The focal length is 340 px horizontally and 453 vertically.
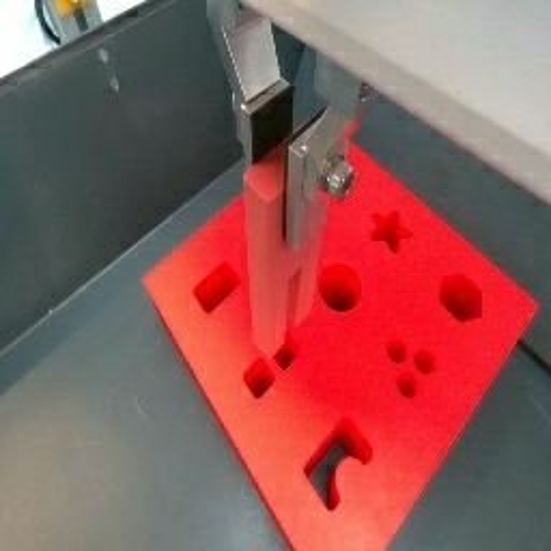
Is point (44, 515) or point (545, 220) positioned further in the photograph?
point (545, 220)

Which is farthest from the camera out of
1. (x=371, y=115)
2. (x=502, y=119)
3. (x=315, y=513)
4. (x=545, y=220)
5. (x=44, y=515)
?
(x=371, y=115)

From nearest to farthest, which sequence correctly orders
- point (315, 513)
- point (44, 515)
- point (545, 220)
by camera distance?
point (315, 513) < point (44, 515) < point (545, 220)

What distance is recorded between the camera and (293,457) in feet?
0.723

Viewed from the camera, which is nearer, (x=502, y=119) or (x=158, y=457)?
(x=502, y=119)

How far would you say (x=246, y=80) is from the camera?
0.125 metres

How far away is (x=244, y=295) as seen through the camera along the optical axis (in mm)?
275

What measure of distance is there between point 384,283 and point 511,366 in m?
0.132

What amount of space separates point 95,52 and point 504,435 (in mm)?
416

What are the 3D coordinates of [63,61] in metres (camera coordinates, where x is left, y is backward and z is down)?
(0.170, -0.274, -0.133)

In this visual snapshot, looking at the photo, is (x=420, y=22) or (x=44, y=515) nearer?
(x=420, y=22)

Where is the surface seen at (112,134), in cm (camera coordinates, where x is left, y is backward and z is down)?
(14.8, -31.6, -10.0)

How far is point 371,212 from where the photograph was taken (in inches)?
12.14

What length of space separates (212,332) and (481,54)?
22.7 centimetres

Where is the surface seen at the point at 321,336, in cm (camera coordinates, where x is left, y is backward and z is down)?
(-4.0, -25.7, 3.5)

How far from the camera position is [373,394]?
0.775 feet

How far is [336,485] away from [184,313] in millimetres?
147

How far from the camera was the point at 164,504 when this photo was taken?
0.257 metres

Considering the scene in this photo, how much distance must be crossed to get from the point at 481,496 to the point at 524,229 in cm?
17.1

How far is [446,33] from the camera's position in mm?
63

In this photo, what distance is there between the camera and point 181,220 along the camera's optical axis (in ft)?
1.242

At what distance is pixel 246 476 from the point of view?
263mm

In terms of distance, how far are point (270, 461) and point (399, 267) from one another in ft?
0.516
